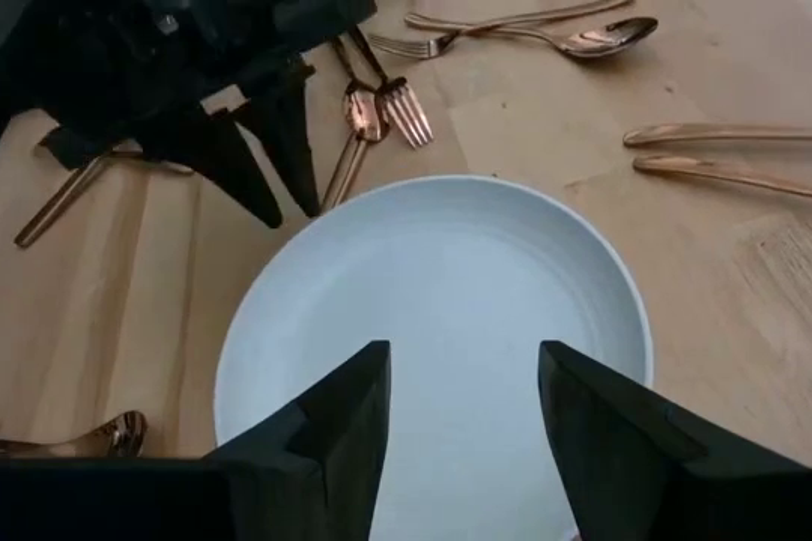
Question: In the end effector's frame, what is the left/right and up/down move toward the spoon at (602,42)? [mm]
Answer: It's 111 millimetres right and 86 millimetres up in the gripper's frame.

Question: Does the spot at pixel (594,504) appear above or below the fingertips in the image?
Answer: The spot at pixel (594,504) appears below the fingertips in the image.

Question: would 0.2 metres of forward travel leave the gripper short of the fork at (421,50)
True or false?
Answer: True

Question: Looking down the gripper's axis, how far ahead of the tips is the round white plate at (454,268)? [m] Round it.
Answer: 0.15 metres more.

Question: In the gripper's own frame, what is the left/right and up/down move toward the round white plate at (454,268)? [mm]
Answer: Shift 8 millimetres right and 33 millimetres down.

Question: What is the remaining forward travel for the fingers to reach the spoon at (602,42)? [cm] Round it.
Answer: The spoon at (602,42) is 26 centimetres ahead.

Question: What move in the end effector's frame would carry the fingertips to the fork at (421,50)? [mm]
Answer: Using the gripper's own axes, the move from the fingertips to the fork at (421,50) is 10 millimetres left, 86 millimetres up and 328 millimetres forward.

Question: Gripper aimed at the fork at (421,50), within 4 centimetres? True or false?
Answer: False

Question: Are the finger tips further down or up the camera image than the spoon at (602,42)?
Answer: The finger tips are further down in the camera image.

